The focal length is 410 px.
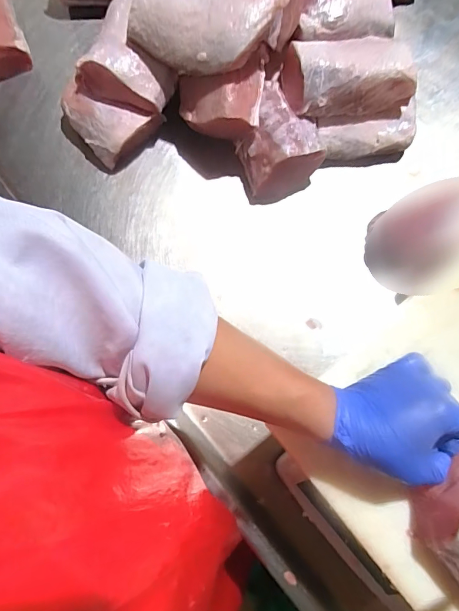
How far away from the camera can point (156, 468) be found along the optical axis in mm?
314

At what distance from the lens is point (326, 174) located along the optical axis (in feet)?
2.249

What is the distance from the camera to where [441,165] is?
693mm

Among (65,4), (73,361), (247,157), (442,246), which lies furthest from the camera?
(65,4)

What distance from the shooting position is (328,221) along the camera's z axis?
66.4 centimetres

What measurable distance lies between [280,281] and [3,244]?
0.462 meters

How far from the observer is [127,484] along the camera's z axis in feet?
0.871

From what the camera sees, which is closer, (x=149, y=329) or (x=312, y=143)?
(x=149, y=329)

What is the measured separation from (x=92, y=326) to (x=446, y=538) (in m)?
0.337

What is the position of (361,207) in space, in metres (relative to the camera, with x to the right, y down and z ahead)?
(0.214, -0.158, 0.677)

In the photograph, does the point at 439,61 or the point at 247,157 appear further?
the point at 439,61

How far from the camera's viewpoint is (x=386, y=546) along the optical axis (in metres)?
0.370

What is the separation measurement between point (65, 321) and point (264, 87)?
523 mm

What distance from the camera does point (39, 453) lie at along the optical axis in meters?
0.208

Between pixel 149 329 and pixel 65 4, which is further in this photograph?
pixel 65 4

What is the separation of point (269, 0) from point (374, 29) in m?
0.197

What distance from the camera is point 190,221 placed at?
2.170 feet

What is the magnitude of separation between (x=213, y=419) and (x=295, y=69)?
1.730ft

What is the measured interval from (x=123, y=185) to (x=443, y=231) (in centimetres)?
48.6

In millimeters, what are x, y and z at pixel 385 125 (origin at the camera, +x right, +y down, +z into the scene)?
(244, -280, 656)

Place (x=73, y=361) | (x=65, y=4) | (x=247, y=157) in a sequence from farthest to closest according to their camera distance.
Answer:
1. (x=65, y=4)
2. (x=247, y=157)
3. (x=73, y=361)

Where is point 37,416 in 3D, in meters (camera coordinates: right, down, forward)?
(-0.107, 0.063, 0.223)

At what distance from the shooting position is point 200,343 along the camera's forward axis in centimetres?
29.4
